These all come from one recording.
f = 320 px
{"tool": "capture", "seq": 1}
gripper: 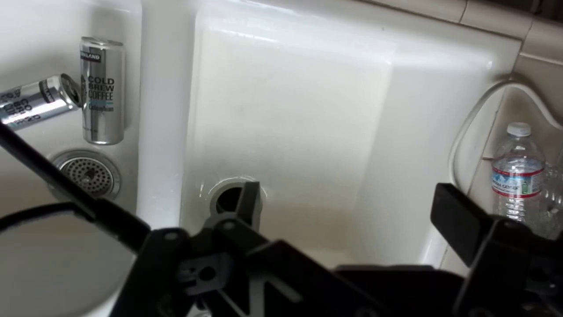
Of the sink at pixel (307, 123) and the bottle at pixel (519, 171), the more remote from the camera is the sink.
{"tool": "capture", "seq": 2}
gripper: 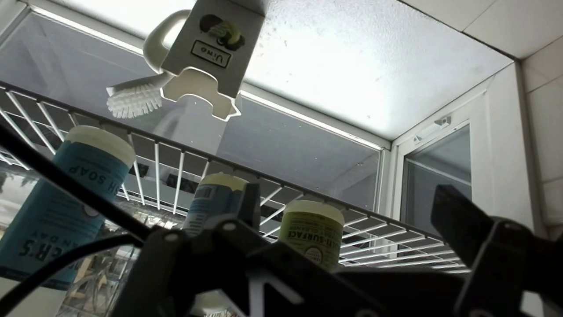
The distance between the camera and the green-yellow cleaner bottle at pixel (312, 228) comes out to 32.2 cm.
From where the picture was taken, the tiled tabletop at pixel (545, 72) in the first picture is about 47.2 cm away.
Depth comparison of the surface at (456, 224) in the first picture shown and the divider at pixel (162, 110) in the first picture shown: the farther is the divider at pixel (162, 110) in the first picture shown.
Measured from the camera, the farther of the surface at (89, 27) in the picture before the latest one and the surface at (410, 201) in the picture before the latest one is the surface at (410, 201) in the picture before the latest one.
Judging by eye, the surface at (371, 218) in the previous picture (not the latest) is 71.0 cm from the camera.
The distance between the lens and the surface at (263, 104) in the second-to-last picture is 64.6 cm.
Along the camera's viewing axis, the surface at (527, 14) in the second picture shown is 45.2 cm out.
